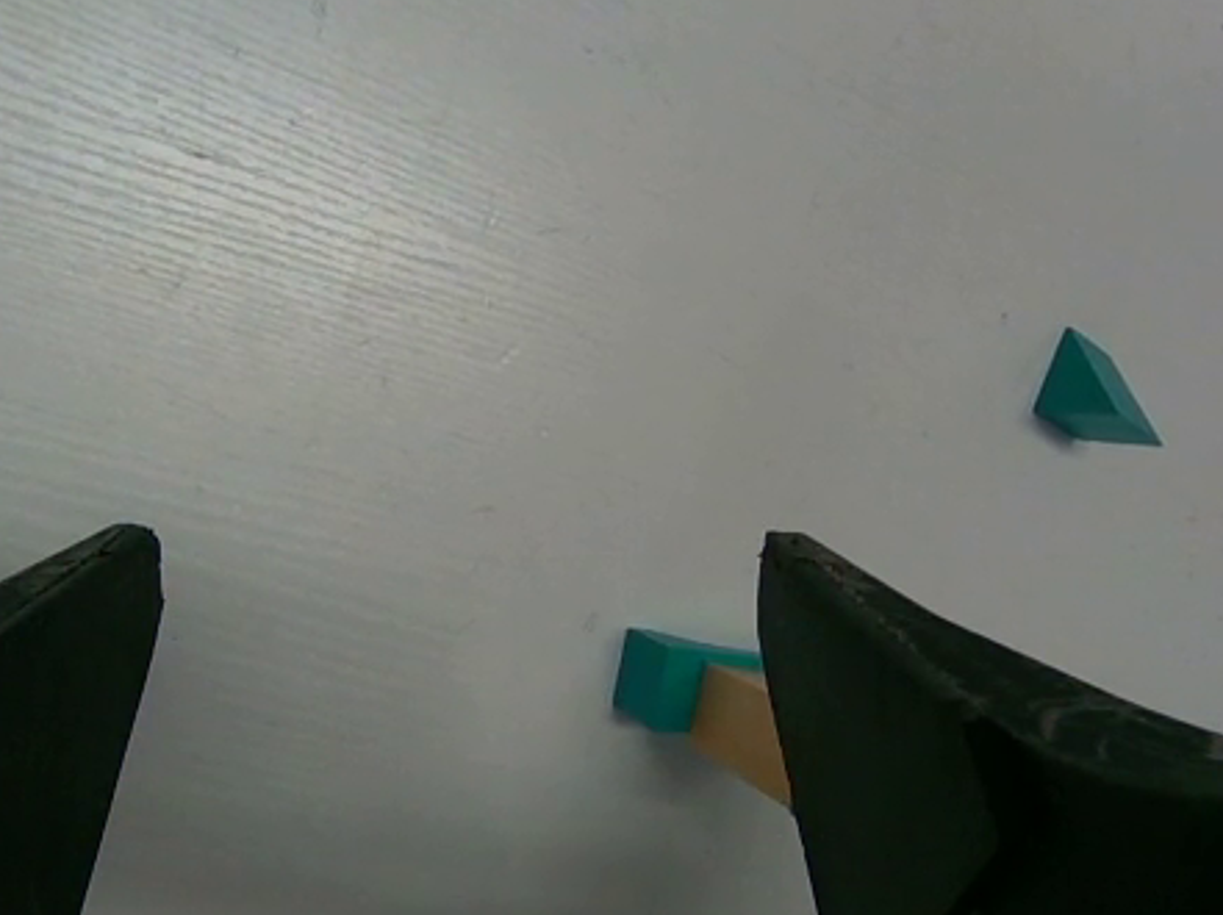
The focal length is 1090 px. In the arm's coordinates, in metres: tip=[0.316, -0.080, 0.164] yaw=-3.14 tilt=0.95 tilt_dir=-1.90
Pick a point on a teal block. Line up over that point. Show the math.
Teal block: at (658, 669)
Going straight down, the gripper lands at: (238, 489)
Offset right in the image ≈ 0.118 m
Offset up in the image ≈ -0.054 m
Image right, in the arm's axes = (cos(yaw), sin(yaw)) = (cos(-3.14), sin(-3.14)) = (-1.000, -0.002)
Image up, in the arm's axes = (-sin(yaw), cos(yaw)) = (0.002, -1.000)
Move = offset right × image right + offset up × image up = 0.118 × (-1.000, -0.002) + (-0.054) × (0.002, -1.000) = (-0.118, 0.054) m
Goal = tip + move = (0.316, -0.080) + (-0.118, 0.054) = (0.198, -0.026) m
Distance to move = √((-0.118)² + 0.054²) = 0.130 m
Already lined up (within 0.02 m)? 0.130 ≥ 0.02, so no
